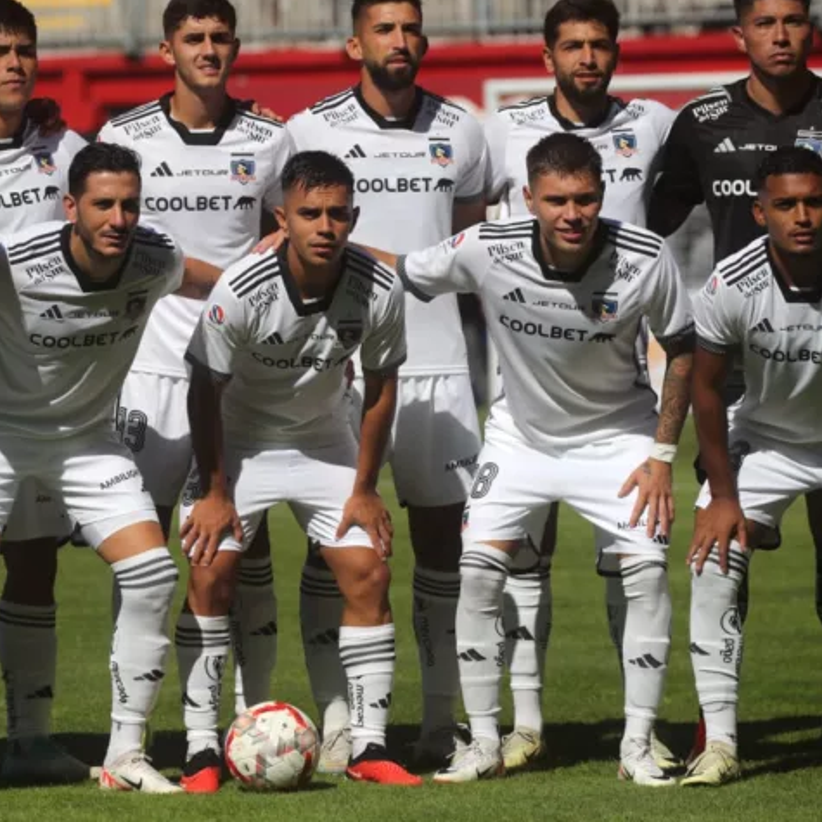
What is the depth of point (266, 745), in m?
13.523
